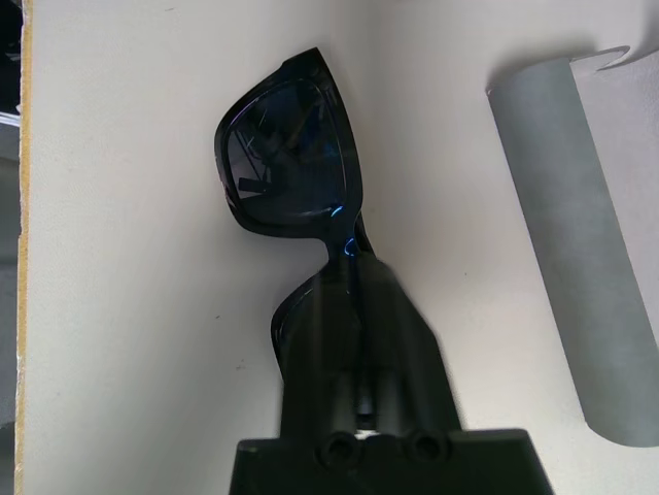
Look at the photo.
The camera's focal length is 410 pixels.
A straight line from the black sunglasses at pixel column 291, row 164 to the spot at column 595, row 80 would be 5.9 inches long.
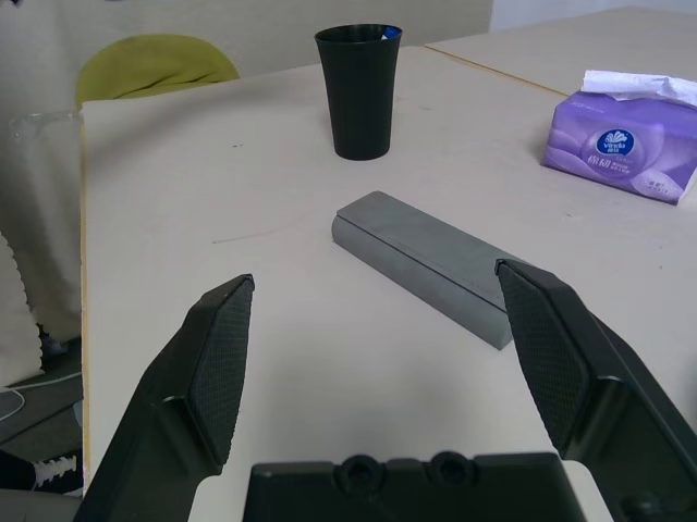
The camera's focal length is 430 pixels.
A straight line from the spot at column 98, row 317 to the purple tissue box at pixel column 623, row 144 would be 17.1 inches long.
